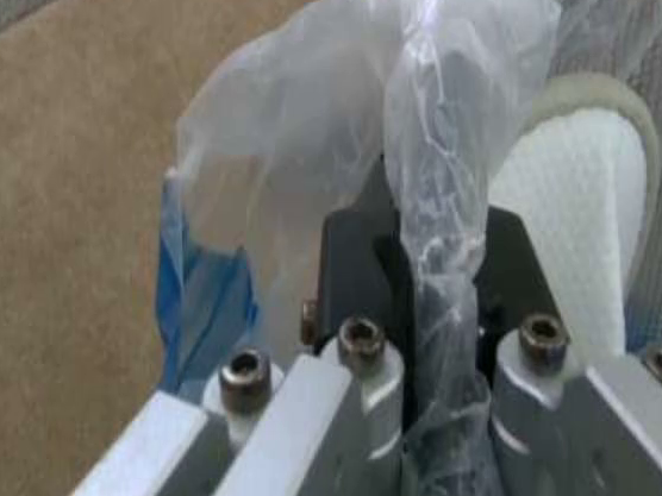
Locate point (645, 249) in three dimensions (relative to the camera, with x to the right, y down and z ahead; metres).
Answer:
(0.122, 0.000, 0.216)

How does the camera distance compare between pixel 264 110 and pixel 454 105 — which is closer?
pixel 454 105

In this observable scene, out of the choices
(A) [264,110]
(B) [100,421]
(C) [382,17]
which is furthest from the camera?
(B) [100,421]

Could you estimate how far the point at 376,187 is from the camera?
0.128 m

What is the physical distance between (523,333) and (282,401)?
0.040 m

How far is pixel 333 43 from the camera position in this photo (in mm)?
142

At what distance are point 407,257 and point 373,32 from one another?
0.150 ft

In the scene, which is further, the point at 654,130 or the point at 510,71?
the point at 654,130

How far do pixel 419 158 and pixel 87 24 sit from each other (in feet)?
2.032

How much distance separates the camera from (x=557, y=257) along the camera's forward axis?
0.166 meters

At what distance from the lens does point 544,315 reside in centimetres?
9.6

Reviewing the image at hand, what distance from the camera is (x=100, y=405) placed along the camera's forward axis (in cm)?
46.6

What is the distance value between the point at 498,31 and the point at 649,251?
140mm

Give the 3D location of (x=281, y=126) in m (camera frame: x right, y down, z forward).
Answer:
(-0.014, -0.025, 0.160)

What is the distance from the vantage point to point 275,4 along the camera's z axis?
756mm

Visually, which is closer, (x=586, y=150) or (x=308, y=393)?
(x=308, y=393)

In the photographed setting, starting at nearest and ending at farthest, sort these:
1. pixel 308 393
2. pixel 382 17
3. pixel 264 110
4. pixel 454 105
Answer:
pixel 308 393, pixel 454 105, pixel 382 17, pixel 264 110

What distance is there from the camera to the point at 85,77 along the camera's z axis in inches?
23.60

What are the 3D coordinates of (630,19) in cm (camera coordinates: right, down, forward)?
(8.9, -5.1, 16.5)

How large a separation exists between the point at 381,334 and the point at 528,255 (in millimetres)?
38

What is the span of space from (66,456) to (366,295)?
0.407 metres

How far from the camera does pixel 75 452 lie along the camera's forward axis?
1.462 ft

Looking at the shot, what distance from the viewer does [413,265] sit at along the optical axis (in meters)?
0.105
